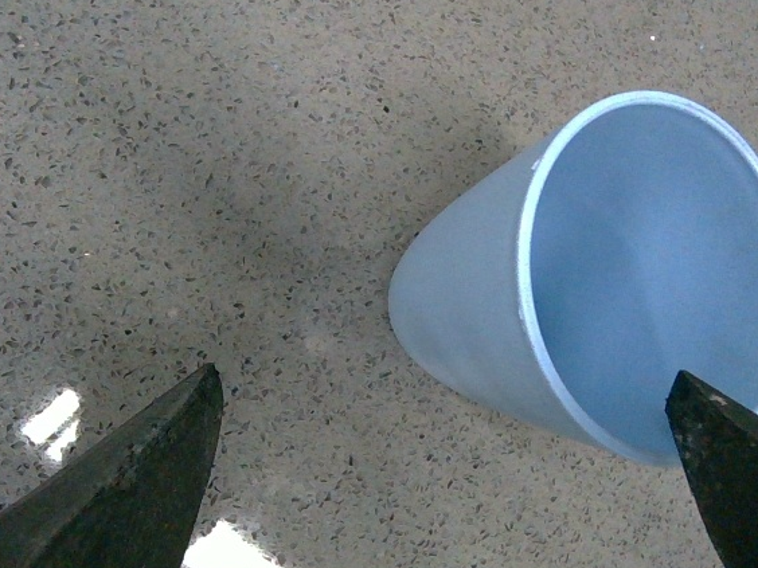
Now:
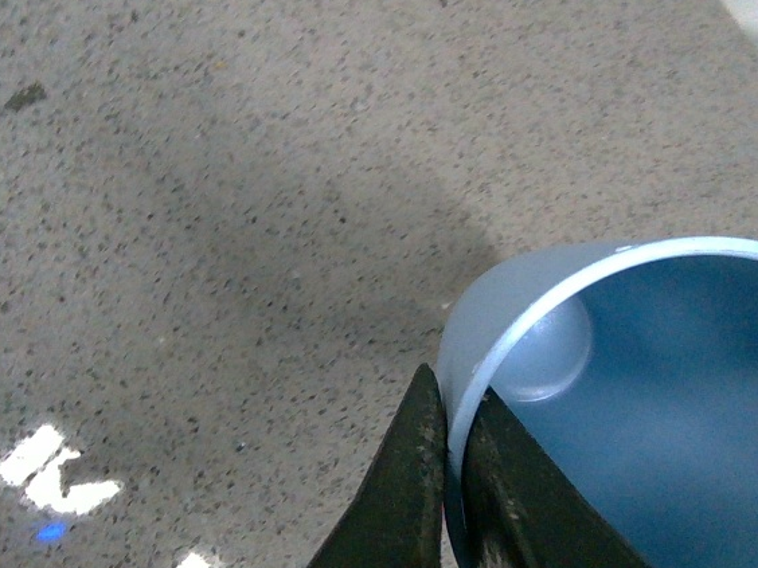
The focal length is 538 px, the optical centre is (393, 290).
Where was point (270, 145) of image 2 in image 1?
[312, 24]
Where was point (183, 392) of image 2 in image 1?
[229, 275]
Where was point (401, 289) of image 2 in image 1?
[448, 181]
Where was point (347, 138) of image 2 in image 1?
[390, 22]
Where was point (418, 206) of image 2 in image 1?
[464, 96]
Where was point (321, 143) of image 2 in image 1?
[364, 25]
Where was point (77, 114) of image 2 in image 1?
out of view
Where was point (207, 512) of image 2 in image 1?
[256, 399]
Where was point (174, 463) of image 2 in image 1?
[221, 348]
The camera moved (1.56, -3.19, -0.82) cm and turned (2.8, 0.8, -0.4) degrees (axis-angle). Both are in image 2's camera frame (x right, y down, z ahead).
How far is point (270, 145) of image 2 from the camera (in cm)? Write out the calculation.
Match in image 1: (312, 24)
Lens distortion: small
Corrected for the turn = (312, 24) rotated by (-2.8, -0.8, 0.4) degrees = (308, 55)
Shift in y = 55 − 145 = -90 px
Pixels from centre = 55 − 290 = -235 px
Depth = (focal length × move down − pixels from centre × move ahead) / shift = (538 × (-3.19) − (-235) × (-0.82)) / (-90) = (-1716.22 − 192.7) / (-90) = -1908.92 / (-90) = 21.2 cm
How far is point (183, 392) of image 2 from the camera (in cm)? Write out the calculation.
Match in image 1: (229, 275)
Lens distortion: small
Corrected for the turn = (229, 275) rotated by (-2.8, -0.8, 0.4) degrees = (221, 300)
Shift in y = 300 − 392 = -92 px
Pixels from centre = 300 − 290 = 10 px
Depth = (focal length × move down − pixels from centre × move ahead) / shift = (538 × (-3.19) − 10 × (-0.82)) / (-92) = (-1716.22 − (-8.2)) / (-92) = -1708.02 / (-92) = 18.6 cm
